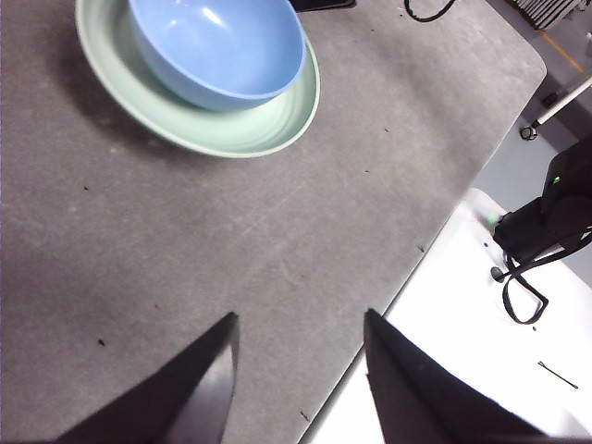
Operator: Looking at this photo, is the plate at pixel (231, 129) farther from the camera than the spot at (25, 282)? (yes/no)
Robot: yes
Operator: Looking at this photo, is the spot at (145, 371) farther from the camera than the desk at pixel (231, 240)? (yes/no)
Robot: no
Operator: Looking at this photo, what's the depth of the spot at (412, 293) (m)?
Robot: 0.424 metres or so.
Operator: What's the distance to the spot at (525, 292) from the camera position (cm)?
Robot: About 49.5 centimetres.
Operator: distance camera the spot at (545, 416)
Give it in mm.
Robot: Close to 419 millimetres.
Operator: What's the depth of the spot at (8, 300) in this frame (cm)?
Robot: 27.7 centimetres, roughly.
